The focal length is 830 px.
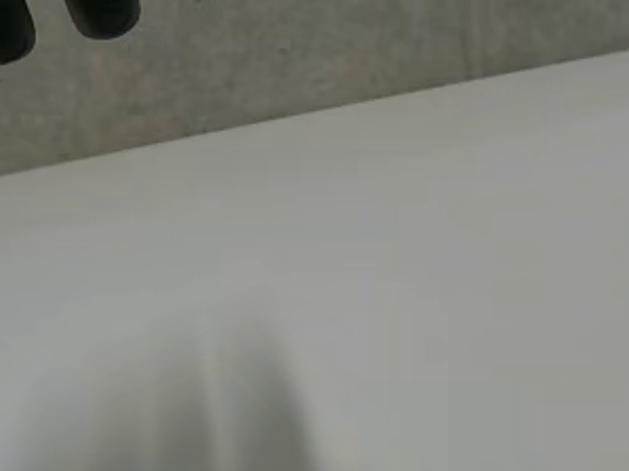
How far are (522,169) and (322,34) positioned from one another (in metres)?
0.250

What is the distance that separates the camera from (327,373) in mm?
290

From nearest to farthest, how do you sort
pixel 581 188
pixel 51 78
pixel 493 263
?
pixel 493 263, pixel 581 188, pixel 51 78

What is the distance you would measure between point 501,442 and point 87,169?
0.459 metres

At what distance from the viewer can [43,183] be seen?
60.2 centimetres

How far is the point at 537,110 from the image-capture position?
0.569 meters

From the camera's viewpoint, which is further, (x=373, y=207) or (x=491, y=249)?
(x=373, y=207)

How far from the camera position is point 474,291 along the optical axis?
327mm

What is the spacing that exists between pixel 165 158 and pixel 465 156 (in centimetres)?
22.8

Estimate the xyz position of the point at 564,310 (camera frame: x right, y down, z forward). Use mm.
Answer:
(93, 28, 300)

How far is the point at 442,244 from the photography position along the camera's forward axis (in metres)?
0.376

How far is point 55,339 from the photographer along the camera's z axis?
356mm

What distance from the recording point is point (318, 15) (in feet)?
2.120

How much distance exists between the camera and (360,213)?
43.4 cm

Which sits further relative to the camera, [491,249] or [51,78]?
[51,78]

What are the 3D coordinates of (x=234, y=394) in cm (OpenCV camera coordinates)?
(-2.8, 5.6, 28.7)

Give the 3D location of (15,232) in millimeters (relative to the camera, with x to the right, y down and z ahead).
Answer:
(-180, -1, 510)

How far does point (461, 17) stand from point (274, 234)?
32.6cm

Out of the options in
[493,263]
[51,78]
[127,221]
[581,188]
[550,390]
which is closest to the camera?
[550,390]

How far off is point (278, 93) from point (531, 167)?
0.261 m

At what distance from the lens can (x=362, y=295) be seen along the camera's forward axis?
34.4 cm

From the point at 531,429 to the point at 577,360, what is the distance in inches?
1.64

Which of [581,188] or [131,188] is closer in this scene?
[581,188]
